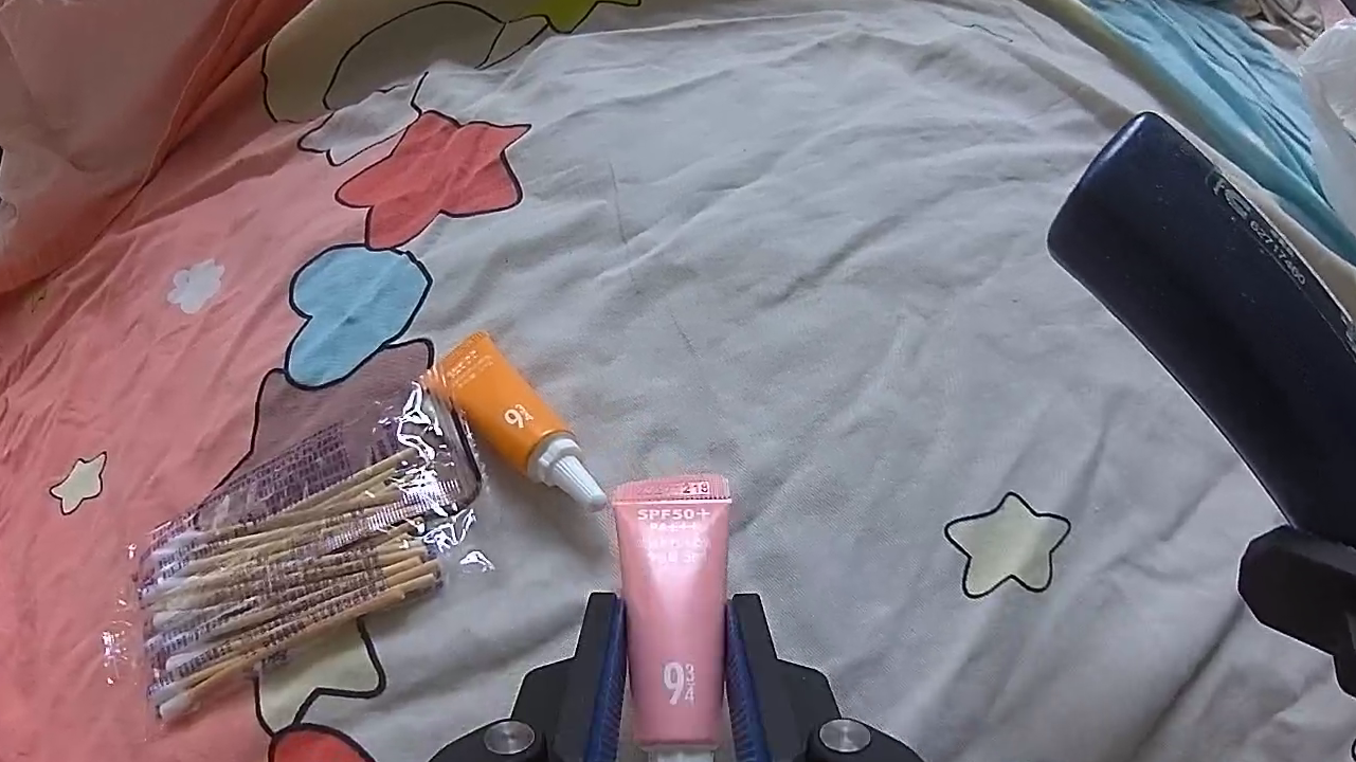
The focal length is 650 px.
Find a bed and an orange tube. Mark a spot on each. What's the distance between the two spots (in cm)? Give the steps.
Bed: pixel (906, 255), depth ≈ 18.6 cm
Orange tube: pixel (507, 419), depth ≈ 16.0 cm
Gap across the image ≈ 12.5 cm
Depth gap = 18.6 - 16.0 = 2.6 cm
Distance = √(gap across the image² + depth gap²) = √(12.5² + 2.6²) = 12.8 cm
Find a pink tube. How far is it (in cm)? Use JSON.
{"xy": [671, 626], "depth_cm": 11.6}
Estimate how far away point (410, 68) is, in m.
0.27
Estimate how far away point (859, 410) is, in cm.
16.4
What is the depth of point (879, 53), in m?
0.24
